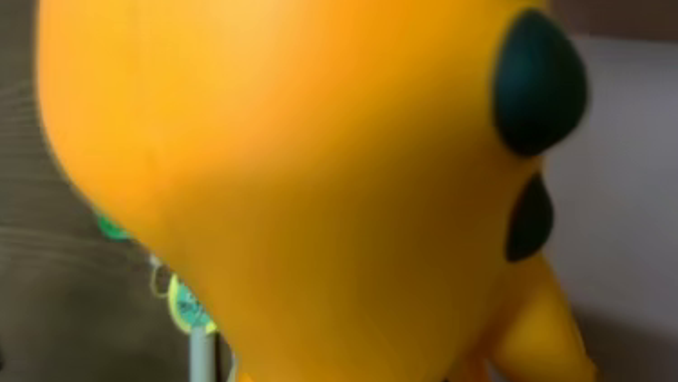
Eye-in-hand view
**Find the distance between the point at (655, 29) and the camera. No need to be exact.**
25 centimeters

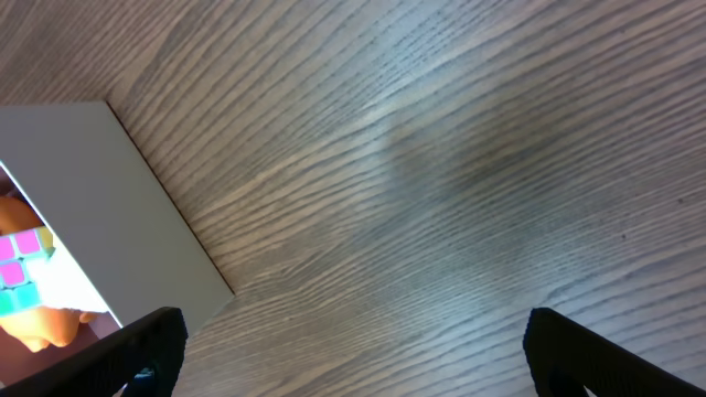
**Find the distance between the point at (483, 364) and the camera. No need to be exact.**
26 centimeters

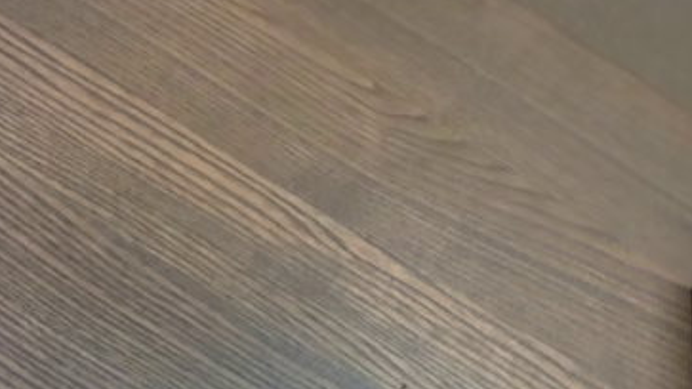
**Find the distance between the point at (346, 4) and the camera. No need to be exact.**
44 centimeters

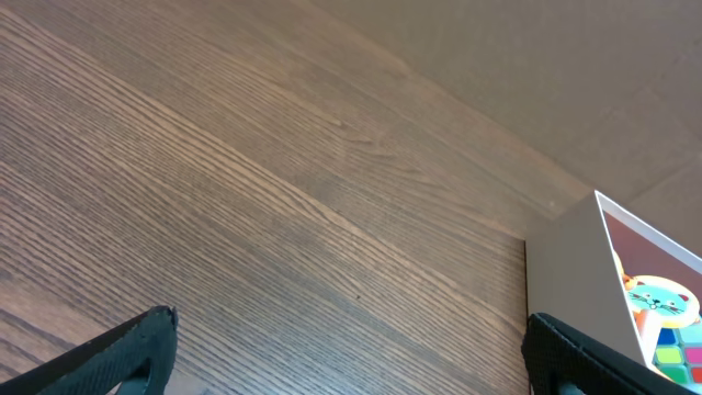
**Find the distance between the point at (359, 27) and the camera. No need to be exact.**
57 centimeters

